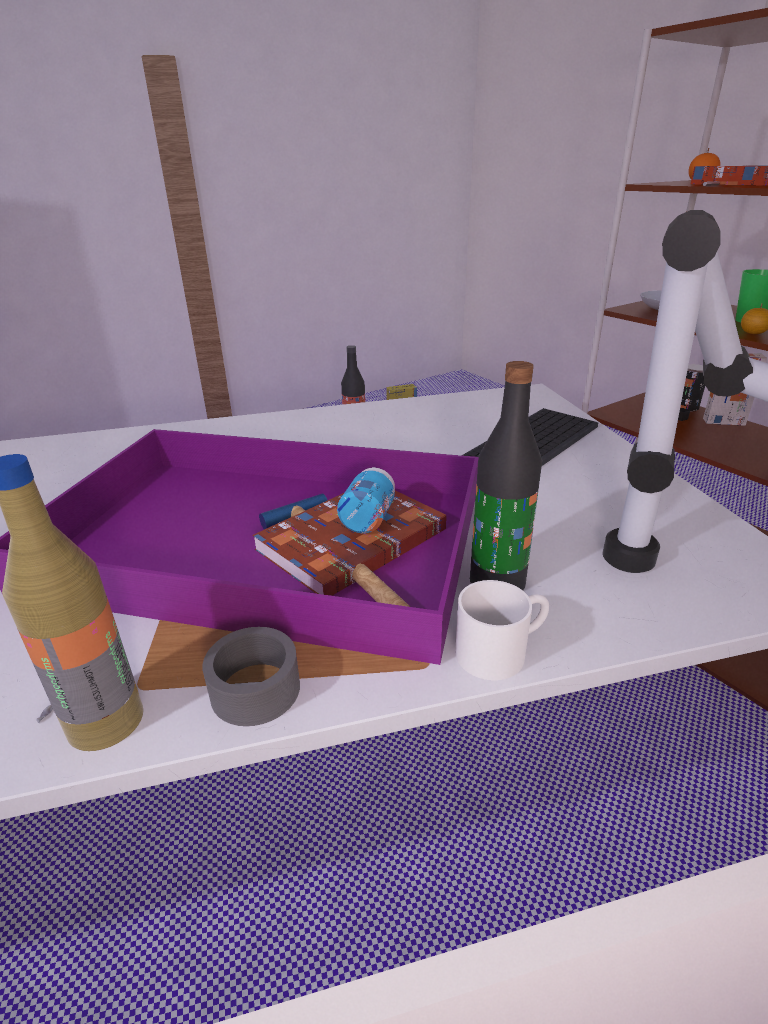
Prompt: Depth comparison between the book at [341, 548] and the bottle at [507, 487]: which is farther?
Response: The book is further.

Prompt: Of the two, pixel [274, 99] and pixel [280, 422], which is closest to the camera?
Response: That would be pixel [280, 422].

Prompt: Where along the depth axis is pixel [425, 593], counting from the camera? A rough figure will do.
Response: Roughly 79 cm from the viewpoint.

